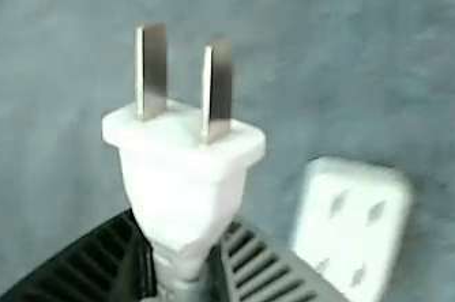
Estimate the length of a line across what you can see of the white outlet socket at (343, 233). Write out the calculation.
Physical span ≈ 3.2 cm
Edge pixels: (294, 220), (398, 248)
Span in pixels = √((398 - 294)² + (248 - 220)²) = 108 px
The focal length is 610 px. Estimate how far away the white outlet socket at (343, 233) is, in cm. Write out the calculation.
Depth = focal length × physical span / span in pixels = 610 × 3.2 / 108 = 18.1 cm
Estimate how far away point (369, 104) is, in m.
0.197
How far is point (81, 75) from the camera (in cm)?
20.7
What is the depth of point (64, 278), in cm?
10.6
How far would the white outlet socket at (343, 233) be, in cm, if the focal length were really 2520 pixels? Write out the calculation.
Depth = focal length × physical span / span in pixels = 2520 × 3.2 / 108 = 74.7 cm
